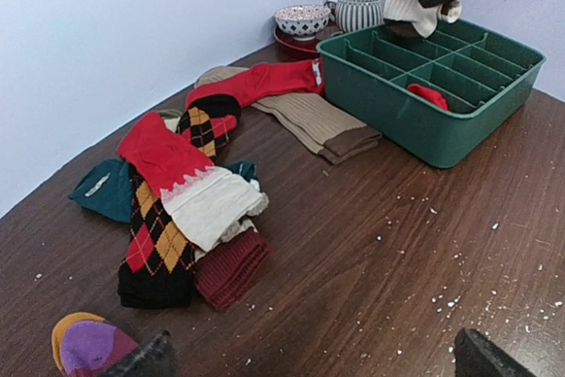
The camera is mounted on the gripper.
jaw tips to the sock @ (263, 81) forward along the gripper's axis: 42.4 cm.
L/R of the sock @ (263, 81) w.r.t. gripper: Left.
